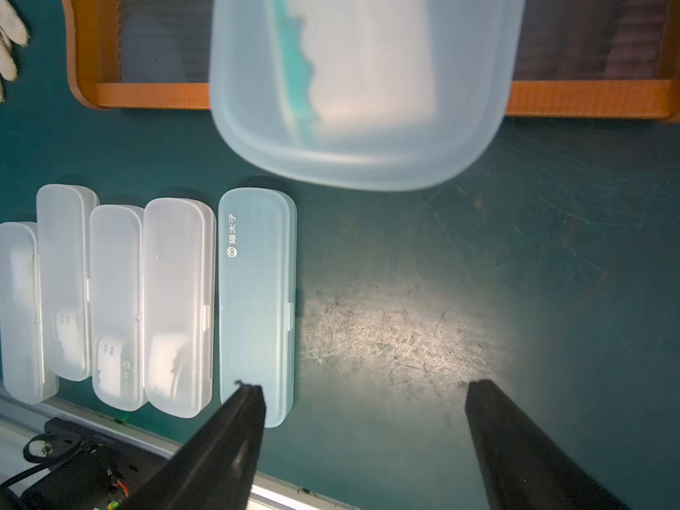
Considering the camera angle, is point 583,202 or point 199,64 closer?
point 583,202

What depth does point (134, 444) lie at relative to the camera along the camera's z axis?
1.209 ft

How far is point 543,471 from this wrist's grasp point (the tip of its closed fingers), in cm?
5.2

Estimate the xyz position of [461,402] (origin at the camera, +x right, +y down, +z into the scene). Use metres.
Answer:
(0.104, 0.117, 0.241)

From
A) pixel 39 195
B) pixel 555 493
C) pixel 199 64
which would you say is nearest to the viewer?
pixel 555 493

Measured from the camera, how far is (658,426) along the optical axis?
0.199m

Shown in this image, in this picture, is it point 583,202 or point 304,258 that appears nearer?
point 583,202

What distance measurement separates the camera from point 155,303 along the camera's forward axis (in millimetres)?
312

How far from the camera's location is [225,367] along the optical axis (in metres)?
0.300

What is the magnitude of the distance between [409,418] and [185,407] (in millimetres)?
238

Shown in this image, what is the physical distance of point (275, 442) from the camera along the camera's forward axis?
30.5cm

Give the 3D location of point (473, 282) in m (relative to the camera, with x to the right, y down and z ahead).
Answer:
(0.109, 0.020, 0.227)

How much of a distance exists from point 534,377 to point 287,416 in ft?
0.754

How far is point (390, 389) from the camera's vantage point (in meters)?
0.259

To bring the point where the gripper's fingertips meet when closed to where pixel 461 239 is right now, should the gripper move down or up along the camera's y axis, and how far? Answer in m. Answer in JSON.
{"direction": "up", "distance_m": 0.060}

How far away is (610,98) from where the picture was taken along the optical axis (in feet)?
0.552

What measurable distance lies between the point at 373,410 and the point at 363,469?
2.32 inches

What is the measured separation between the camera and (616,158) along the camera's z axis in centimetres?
18.7

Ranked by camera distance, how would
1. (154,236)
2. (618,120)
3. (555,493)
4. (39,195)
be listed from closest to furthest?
1. (555,493)
2. (618,120)
3. (154,236)
4. (39,195)

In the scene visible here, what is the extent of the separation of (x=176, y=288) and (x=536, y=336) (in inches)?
12.98

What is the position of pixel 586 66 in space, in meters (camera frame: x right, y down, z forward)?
(0.168, -0.119, 0.179)

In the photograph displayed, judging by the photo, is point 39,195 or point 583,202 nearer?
point 583,202

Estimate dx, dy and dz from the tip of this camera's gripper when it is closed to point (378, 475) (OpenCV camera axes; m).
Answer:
(0.031, 0.145, 0.177)

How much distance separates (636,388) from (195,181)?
0.410m

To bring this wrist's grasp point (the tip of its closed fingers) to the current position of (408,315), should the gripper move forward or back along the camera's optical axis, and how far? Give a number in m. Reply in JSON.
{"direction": "forward", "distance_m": 0.149}

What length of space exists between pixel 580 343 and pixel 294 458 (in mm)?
278

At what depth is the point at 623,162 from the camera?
0.612ft
